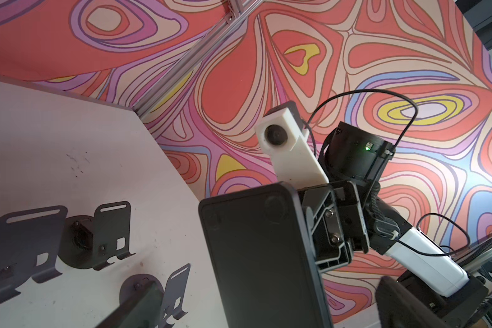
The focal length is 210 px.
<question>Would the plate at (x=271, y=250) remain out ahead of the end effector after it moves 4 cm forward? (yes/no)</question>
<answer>No</answer>
